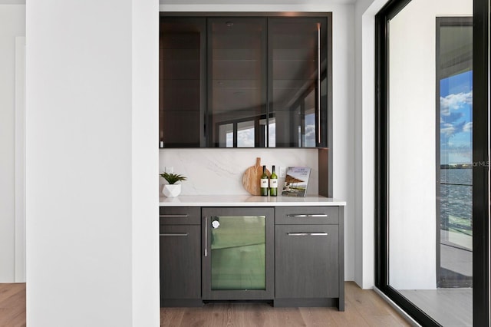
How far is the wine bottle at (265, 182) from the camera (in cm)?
332.6
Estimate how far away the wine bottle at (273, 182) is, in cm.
334.6
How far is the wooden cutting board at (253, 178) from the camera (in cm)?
347.3
